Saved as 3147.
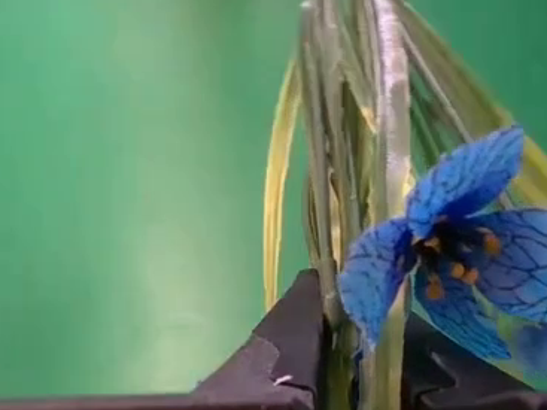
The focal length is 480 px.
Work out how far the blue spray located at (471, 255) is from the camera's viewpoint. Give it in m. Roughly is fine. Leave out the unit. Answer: 0.08
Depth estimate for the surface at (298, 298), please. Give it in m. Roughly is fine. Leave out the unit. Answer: 0.09
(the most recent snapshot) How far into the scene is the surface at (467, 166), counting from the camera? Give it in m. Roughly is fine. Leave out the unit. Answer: 0.08
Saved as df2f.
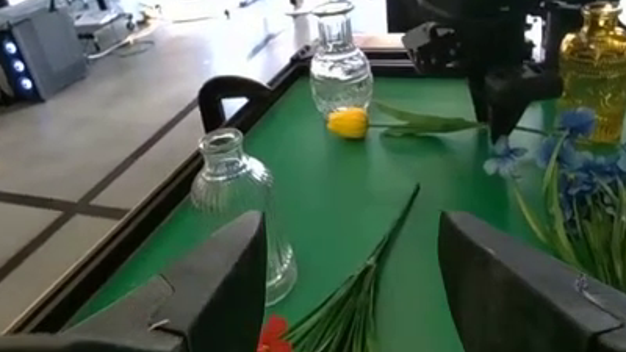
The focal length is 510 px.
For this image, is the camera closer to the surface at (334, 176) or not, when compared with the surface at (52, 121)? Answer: yes
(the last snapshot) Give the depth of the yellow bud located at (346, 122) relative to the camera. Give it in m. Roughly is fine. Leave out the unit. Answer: 0.56
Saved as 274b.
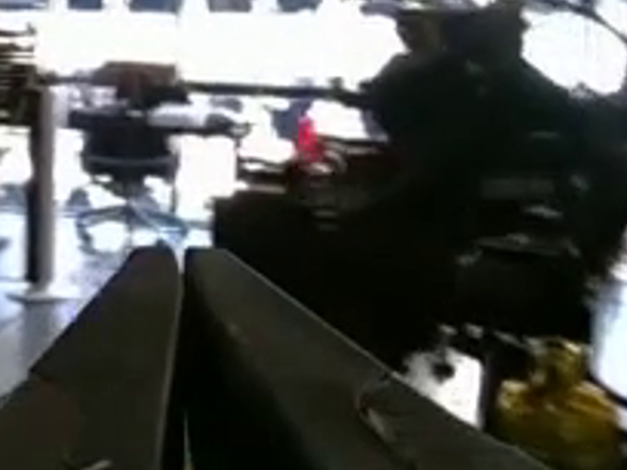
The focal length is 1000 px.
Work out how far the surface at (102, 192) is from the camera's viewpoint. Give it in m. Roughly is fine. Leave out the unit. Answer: 4.45
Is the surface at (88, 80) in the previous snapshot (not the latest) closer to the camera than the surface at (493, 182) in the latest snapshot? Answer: no
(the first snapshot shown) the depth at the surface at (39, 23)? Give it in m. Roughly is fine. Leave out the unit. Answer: 0.41
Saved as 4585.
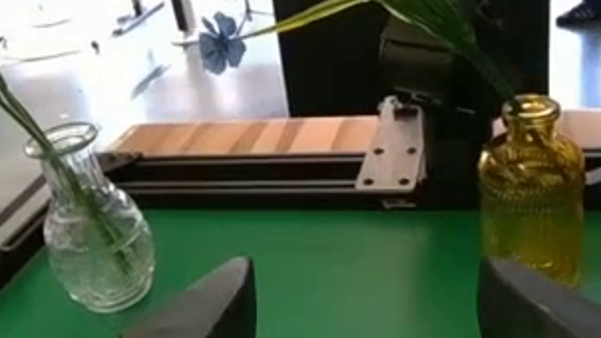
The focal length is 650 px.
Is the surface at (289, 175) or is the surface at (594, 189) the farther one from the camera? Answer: surface at (289, 175)
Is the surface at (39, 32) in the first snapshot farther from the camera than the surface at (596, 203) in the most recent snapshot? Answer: no
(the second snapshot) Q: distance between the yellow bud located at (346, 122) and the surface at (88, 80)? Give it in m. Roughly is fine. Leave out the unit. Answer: 3.29
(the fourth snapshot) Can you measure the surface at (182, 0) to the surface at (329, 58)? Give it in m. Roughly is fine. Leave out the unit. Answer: 2.56
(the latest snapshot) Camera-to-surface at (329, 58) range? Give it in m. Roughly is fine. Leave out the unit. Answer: 1.72
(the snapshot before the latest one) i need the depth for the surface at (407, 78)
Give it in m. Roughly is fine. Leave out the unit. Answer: 0.64
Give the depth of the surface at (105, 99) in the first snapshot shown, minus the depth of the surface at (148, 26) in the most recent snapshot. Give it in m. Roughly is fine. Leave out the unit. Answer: -4.07
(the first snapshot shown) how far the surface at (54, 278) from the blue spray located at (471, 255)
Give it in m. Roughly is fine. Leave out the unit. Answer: 0.35
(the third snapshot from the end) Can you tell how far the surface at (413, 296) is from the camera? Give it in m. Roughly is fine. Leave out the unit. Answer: 0.37
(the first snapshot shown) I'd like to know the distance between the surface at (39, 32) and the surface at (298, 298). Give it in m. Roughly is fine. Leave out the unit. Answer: 0.42
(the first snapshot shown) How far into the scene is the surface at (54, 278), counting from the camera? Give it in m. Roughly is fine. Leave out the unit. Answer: 0.37
